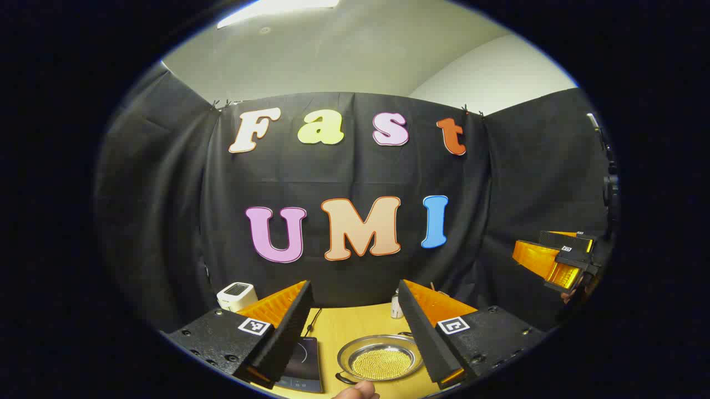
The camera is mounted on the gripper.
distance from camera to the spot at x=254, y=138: 30.1 inches
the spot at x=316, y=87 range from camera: 68.8 inches
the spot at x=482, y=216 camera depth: 31.0 inches
